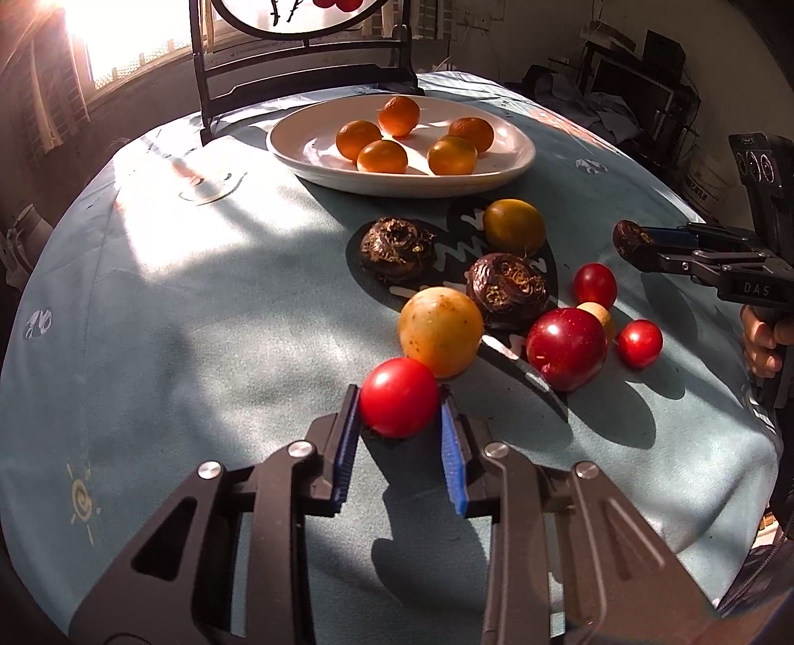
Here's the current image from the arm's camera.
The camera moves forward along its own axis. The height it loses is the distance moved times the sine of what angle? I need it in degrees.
55

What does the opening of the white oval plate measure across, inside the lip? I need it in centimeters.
24.3

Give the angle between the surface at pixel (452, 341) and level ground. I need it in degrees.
46

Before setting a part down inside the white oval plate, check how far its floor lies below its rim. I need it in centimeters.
3.0

